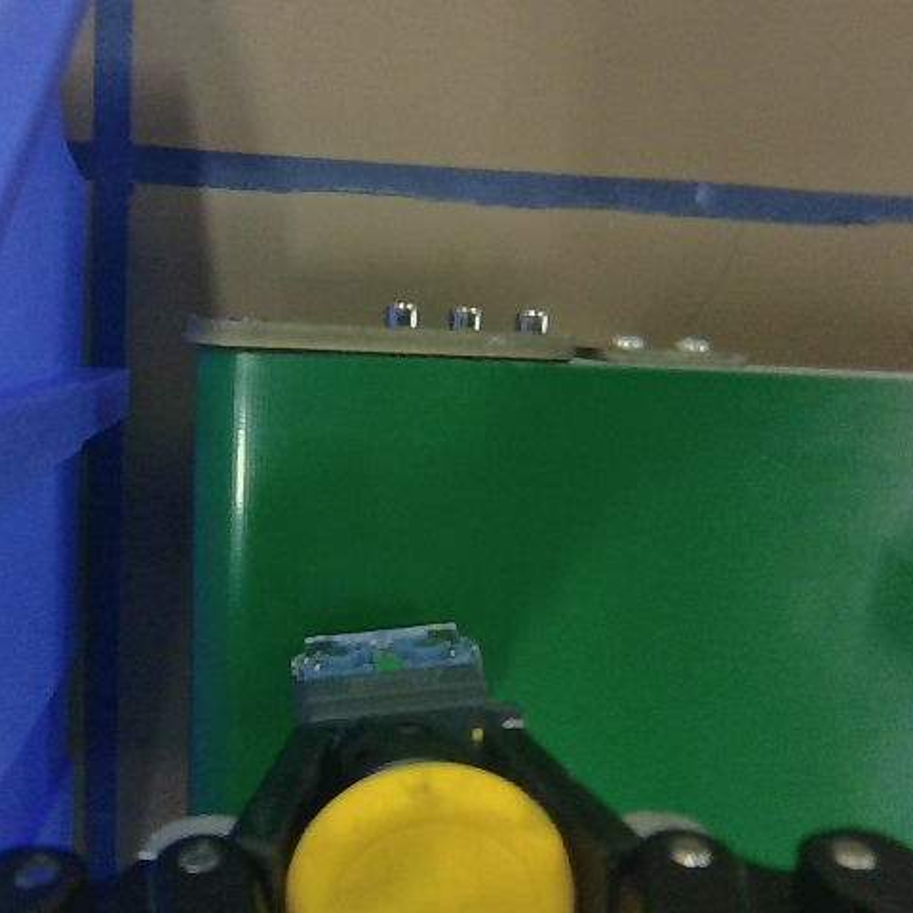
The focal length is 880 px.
Fingertips: closer than 0.59 in to the yellow button? True or false?

false

